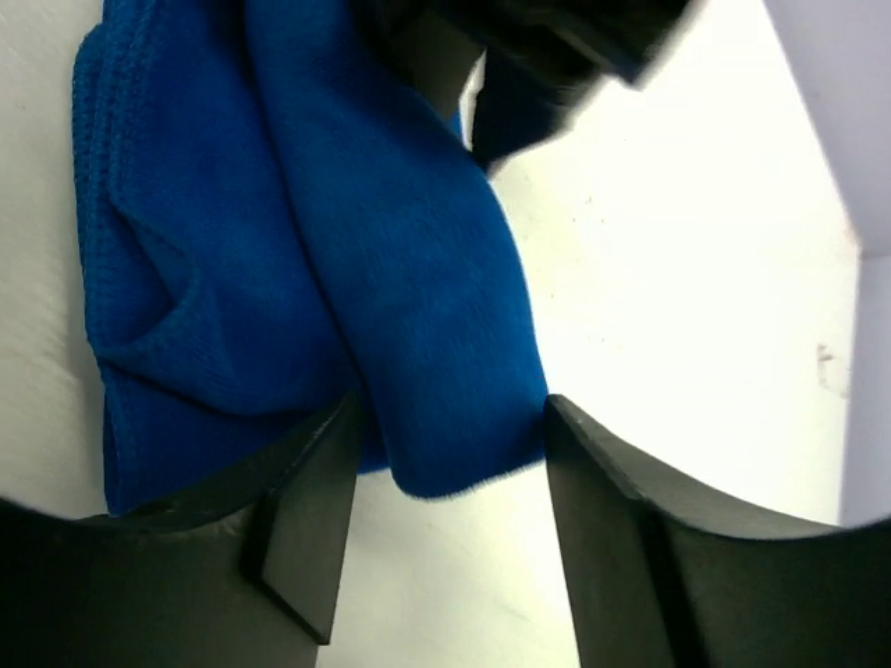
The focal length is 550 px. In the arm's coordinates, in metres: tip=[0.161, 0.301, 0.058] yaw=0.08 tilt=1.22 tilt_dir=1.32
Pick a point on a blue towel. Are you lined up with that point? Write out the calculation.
Blue towel: pixel (298, 244)
Spot straight below the gripper: (451, 408)
Gap right in the image ≈ -0.032 m
Gap up in the image ≈ 0.049 m
Image right, in the arm's axes = (cos(yaw), sin(yaw)) = (cos(0.08), sin(0.08)) = (0.997, 0.080)
Image up, in the arm's axes = (-sin(yaw), cos(yaw)) = (-0.080, 0.997)
Move = gap right × image right + gap up × image up = -0.032 × (0.997, 0.080) + 0.049 × (-0.080, 0.997) = (-0.036, 0.046) m
Target = tip + move = (0.161, 0.301) + (-0.036, 0.046) = (0.125, 0.347) m
Distance to move = √((-0.036)² + 0.046²) = 0.058 m
Lined up (within 0.02 m)? 0.058 ≥ 0.02, so no
